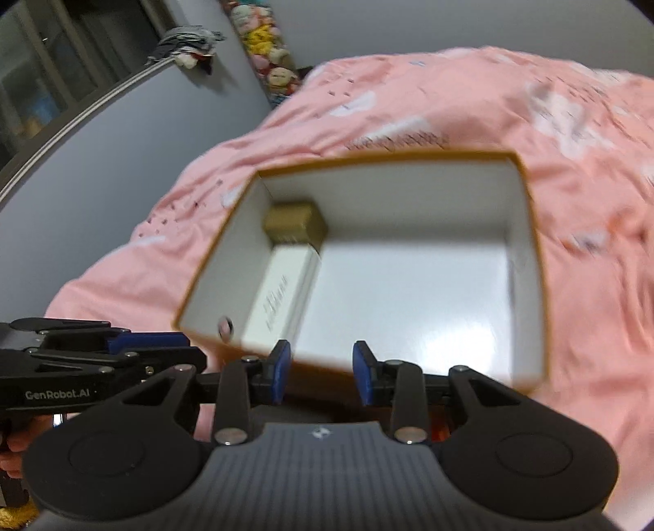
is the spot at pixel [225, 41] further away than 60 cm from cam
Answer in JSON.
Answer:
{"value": true}
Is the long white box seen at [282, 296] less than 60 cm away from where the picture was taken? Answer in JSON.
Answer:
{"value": true}
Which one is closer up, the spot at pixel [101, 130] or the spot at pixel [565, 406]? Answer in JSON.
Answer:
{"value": "spot at pixel [565, 406]"}
